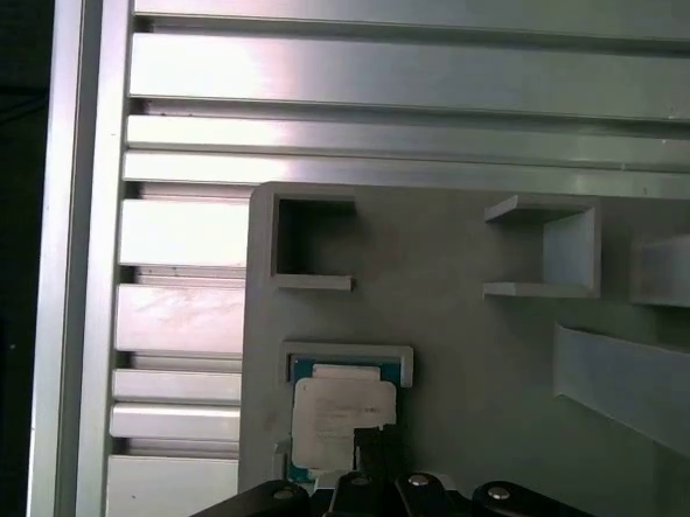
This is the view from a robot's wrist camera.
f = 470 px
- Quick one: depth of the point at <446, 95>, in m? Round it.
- The point at <446, 95> appears at a camera distance of 0.22 meters.
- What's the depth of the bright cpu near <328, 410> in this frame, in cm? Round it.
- From the lens, the bright cpu near <328, 410> is about 19 centimeters away.
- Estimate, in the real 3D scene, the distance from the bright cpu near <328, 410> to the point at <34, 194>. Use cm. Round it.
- In the real scene, the bright cpu near <328, 410> and the point at <34, 194> are separated by 114 centimeters, point to point.
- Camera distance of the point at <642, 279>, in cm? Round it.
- Measured from the camera, the point at <642, 279> is 21 centimeters away.
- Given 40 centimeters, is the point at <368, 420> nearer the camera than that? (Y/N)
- Y
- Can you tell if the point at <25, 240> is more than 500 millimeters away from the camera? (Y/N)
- Y
